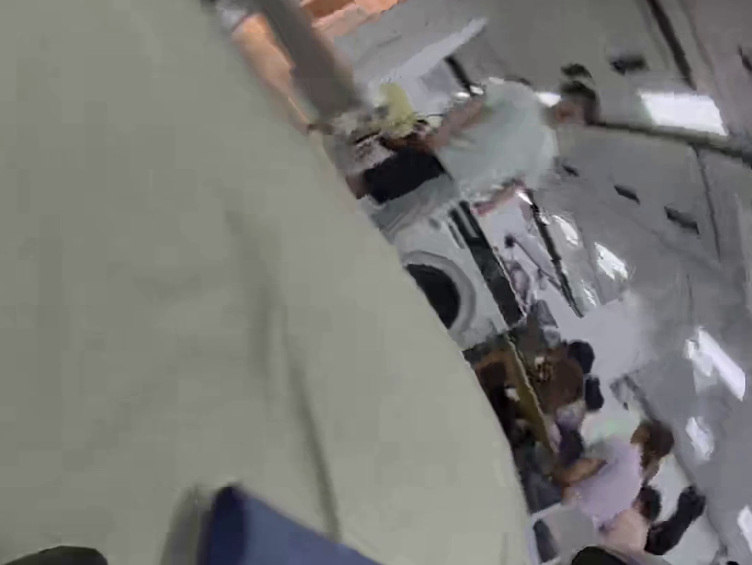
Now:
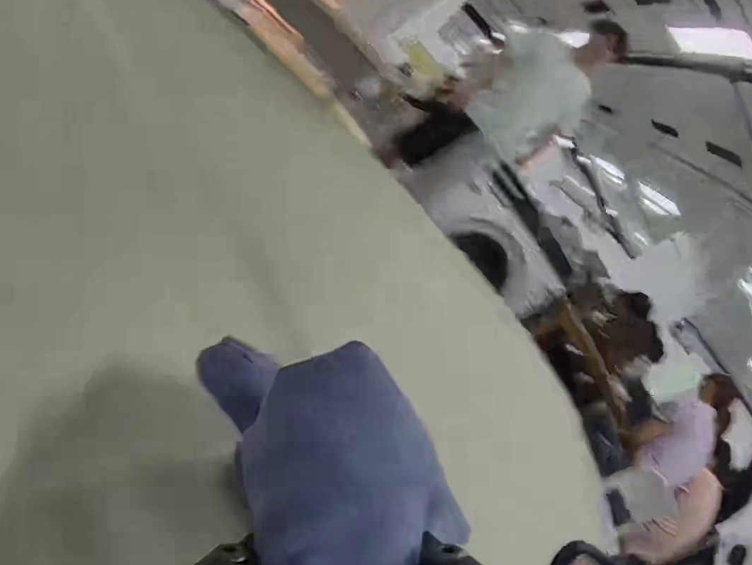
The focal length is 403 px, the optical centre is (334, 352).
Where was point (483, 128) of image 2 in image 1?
[450, 174]
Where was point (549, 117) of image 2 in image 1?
[514, 170]
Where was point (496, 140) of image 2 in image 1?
[461, 186]
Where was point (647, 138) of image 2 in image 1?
[607, 201]
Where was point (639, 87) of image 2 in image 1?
[605, 152]
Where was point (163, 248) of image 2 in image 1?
[170, 187]
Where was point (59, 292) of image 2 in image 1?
[84, 190]
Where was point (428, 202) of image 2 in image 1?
[388, 233]
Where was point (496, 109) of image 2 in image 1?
[464, 157]
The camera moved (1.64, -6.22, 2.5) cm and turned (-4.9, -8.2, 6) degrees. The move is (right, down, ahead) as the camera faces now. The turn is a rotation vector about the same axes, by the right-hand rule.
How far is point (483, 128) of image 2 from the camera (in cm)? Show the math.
Match in image 1: (450, 174)
Lens distortion: too large to triangulate
Depth by eye ≈ 154.9 cm
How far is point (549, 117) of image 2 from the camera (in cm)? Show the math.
Match in image 1: (514, 170)
Lens distortion: too large to triangulate
Depth by eye ≈ 150.1 cm
